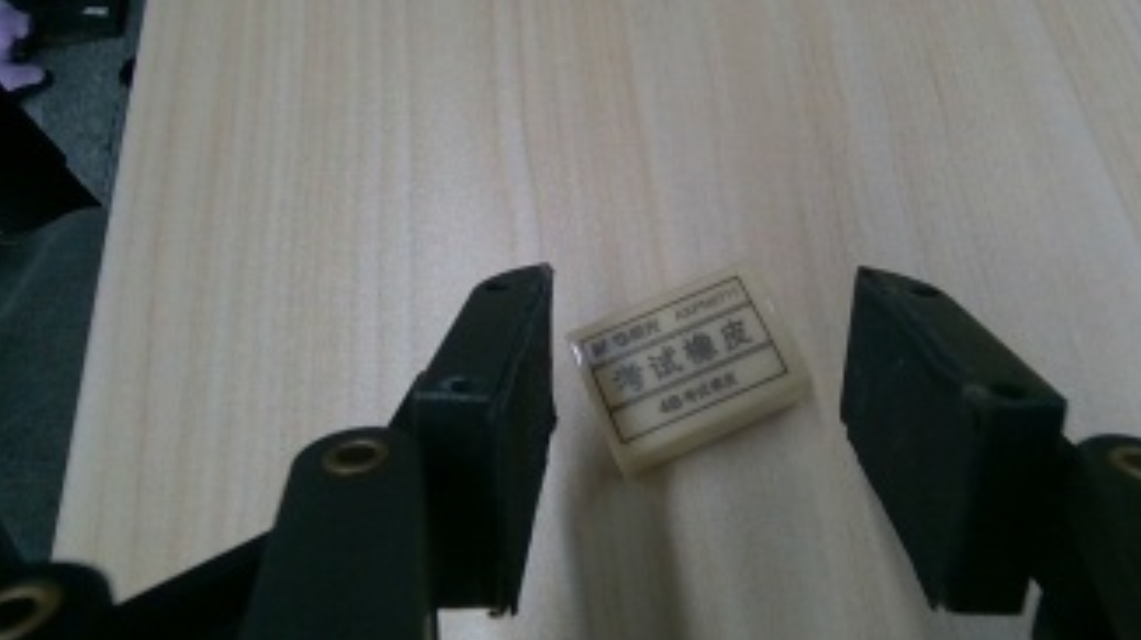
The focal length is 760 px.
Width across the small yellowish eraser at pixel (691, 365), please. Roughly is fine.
The small yellowish eraser at pixel (691, 365) has a width of 0.03 meters.
